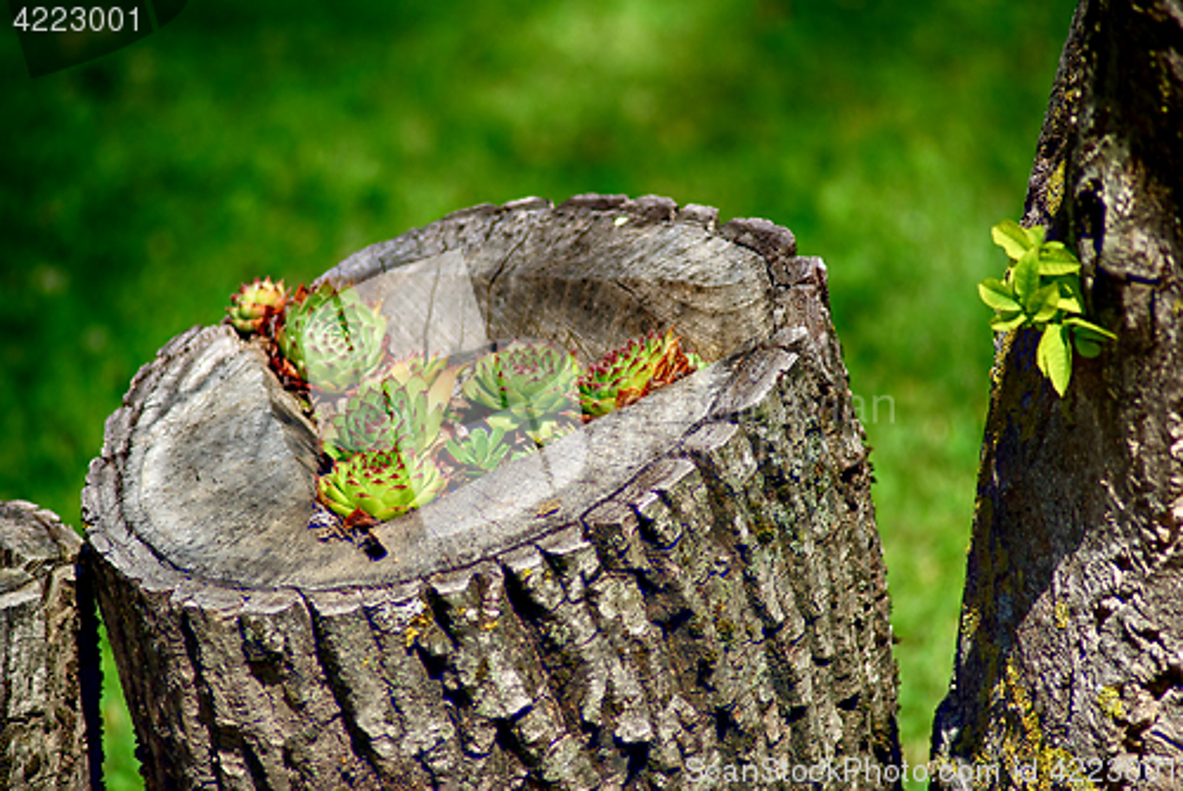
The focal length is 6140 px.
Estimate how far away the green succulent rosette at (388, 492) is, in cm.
283.4
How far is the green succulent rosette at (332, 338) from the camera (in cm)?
293.7
